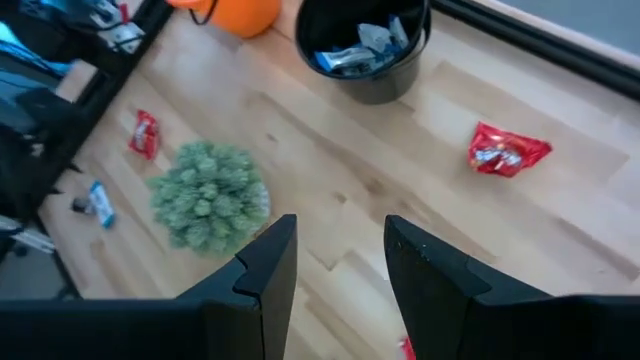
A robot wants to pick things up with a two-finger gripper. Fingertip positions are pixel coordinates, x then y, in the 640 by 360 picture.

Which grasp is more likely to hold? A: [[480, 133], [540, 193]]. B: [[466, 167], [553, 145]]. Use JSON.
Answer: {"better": "B", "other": "slips"}

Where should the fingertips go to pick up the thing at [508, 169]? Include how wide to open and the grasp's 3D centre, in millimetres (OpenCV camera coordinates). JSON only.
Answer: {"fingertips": [[466, 168], [551, 140]], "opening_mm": 90, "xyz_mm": [213, -26, 364]}

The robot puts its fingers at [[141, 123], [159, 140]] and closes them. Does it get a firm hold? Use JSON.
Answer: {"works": true}

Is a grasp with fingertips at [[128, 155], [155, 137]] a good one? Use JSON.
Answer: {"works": false, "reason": "finger_hits_object"}

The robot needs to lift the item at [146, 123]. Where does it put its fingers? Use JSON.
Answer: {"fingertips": [[134, 154], [159, 115]]}

